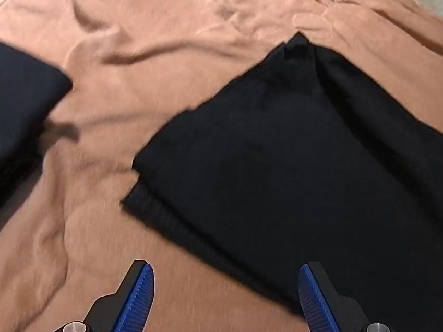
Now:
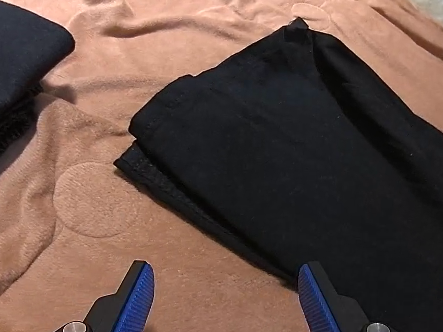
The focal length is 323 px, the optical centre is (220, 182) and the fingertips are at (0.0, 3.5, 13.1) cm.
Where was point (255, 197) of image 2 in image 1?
[260, 231]
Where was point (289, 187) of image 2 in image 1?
[293, 217]
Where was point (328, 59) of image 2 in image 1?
[329, 74]
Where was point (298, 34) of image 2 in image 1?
[298, 50]
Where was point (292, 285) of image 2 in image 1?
[297, 310]
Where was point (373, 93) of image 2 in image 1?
[376, 107]
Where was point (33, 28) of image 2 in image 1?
[29, 69]
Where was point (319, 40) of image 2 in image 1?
[320, 54]
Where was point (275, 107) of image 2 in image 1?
[277, 134]
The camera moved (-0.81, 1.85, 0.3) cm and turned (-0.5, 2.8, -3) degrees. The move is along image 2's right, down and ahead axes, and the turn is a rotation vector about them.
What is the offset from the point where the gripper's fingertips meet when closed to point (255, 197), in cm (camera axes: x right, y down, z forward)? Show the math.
In image 1: (260, 231)
Lens distortion: small
With the camera's turn undone = (260, 231) rotated by (0.5, -2.8, 3) degrees = (241, 230)
Parallax in y = 230 - 197 = 33 px
Pixels from centre = 230 - 182 = 48 px
Depth = (focal length · move down - pixels from centre · move ahead) / parallax = (323 · 1.85 - 48 · 0.3) / 33 = (597.55 - 14.4) / 33 = 583.15 / 33 = 17.7 cm
Right of the camera = (x - centre x) · depth / focal length = (255 - 220) · 17.7 / 323 = 1.9 cm
Down from the camera = (y - centre y) · depth / focal length = (197 - 182) · 17.7 / 323 = 0.8 cm
From the fingertips = (right, down, depth) - fingertips = (1.9, 0.8, 17.7) - (0.0, 3.5, 13.1) = (1.9, -2.7, 4.6) cm
Would the fingertips close on that exact spot? no
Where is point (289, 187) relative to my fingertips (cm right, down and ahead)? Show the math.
In image 1: (293, 217)
Lens distortion: small
With the camera's turn undone = (293, 217) rotated by (0.5, -2.8, 3) degrees = (275, 217)
Parallax in y = 217 - 187 = 30 px
Pixels from centre = 217 - 182 = 35 px
Depth = (focal length · move down - pixels from centre · move ahead) / parallax = (323 · 1.85 - 35 · 0.3) / 30 = (597.55 - 10.5) / 30 = 587.05 / 30 = 19.6 cm
Right of the camera = (x - centre x) · depth / focal length = (289 - 220) · 19.6 / 323 = 4.2 cm
Down from the camera = (y - centre y) · depth / focal length = (187 - 182) · 19.6 / 323 = 0.3 cm
From the fingertips = (right, down, depth) - fingertips = (4.2, 0.3, 19.6) - (0.0, 3.5, 13.1) = (4.2, -3.2, 6.5) cm
Would the fingertips close on that exact spot? no
